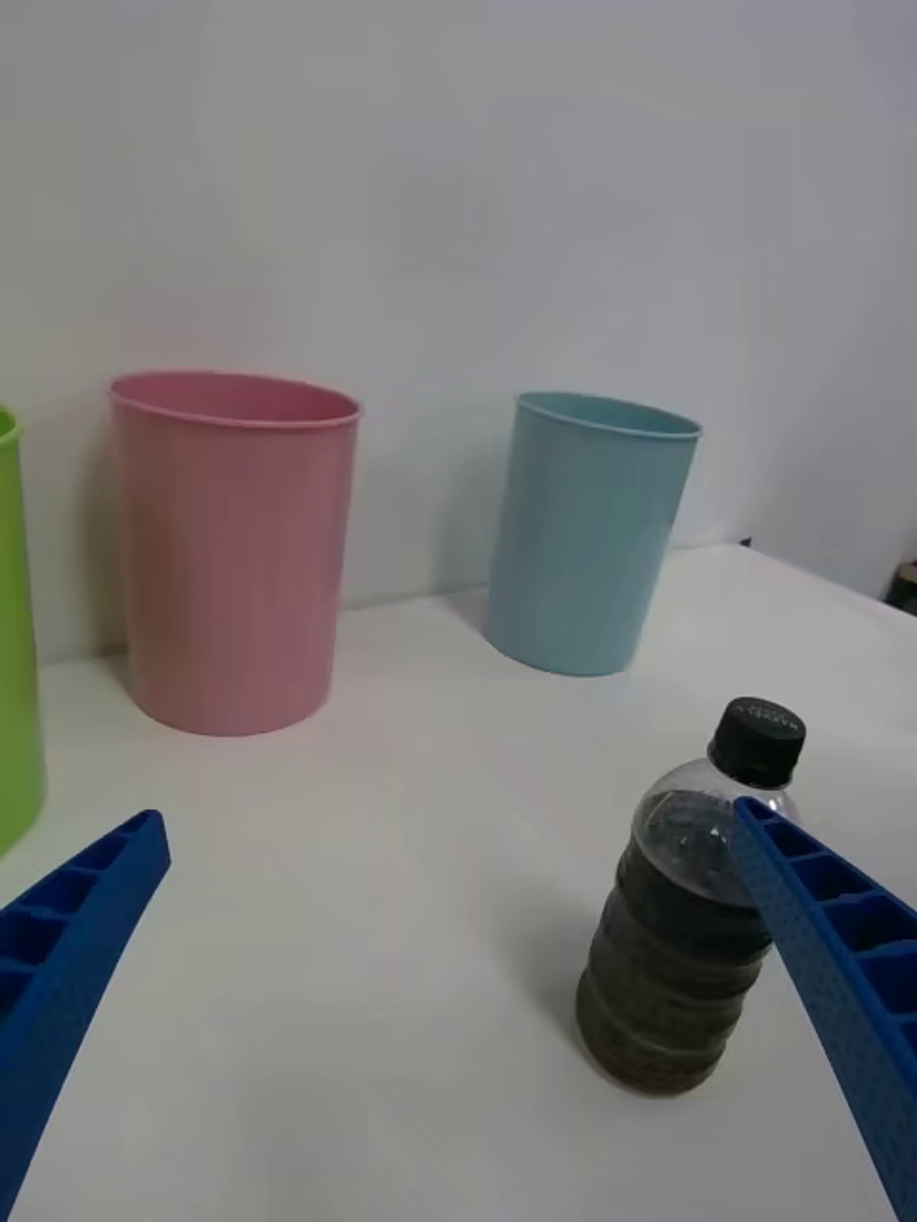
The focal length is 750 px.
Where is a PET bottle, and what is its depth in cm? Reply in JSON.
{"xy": [684, 919], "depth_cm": 29.0}
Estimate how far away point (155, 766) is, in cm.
48.4
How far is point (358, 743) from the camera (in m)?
0.54
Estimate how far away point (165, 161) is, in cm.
48.8
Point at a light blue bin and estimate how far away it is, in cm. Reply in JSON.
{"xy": [583, 527], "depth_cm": 61.7}
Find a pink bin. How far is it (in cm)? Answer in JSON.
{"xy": [232, 547], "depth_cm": 46.3}
